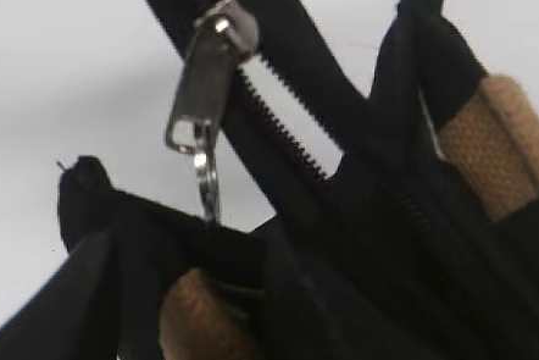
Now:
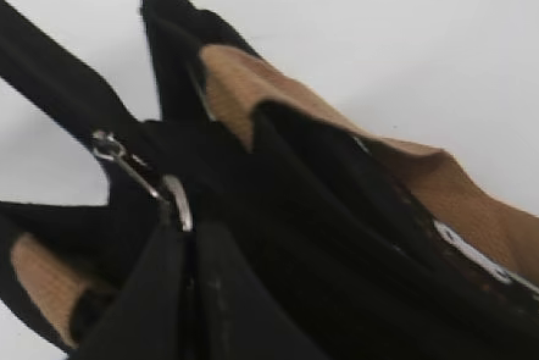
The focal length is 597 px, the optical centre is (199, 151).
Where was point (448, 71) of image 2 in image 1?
out of view
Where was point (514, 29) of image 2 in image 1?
out of view
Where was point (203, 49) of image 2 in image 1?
[490, 79]
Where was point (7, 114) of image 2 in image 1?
[90, 47]
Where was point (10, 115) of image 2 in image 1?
[92, 49]
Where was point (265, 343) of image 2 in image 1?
on the gripper
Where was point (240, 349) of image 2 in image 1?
on the gripper
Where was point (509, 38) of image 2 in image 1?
out of view
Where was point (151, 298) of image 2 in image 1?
on the gripper
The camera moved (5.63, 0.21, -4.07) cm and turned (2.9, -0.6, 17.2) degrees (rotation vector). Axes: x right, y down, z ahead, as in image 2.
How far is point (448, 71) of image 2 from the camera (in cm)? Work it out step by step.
Match in image 1: out of view, so can't triangulate
Depth by eye: about 33.9 cm
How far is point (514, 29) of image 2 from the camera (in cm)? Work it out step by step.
Match in image 1: out of view, so can't triangulate
Depth by eye: about 33.7 cm
